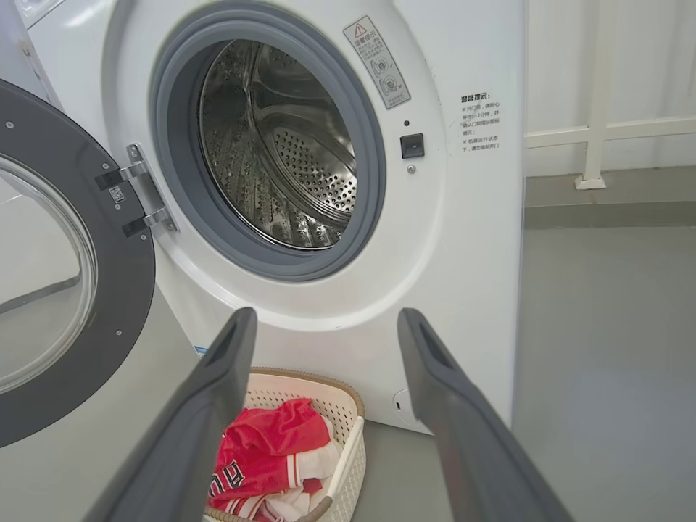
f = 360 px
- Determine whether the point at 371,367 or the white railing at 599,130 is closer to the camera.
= point at 371,367
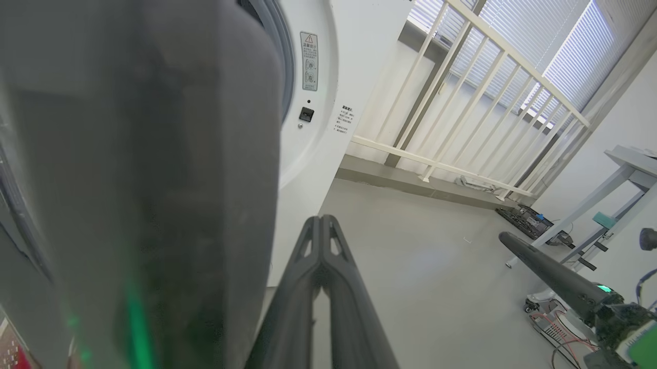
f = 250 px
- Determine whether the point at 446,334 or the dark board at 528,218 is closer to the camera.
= point at 446,334
